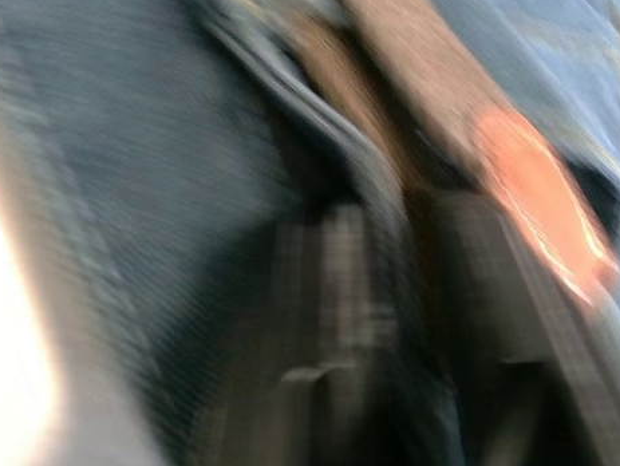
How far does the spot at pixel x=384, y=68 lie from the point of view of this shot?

About 9.5 centimeters.

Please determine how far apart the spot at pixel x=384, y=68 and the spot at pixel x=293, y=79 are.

That's roughly 1.7 centimeters.

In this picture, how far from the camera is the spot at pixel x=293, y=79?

I'd say 9.1 centimeters.

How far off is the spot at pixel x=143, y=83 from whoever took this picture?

That's 8.8 centimeters.

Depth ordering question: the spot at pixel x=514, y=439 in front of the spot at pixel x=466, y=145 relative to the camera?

Yes

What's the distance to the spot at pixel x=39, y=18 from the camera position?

8.3 centimeters.

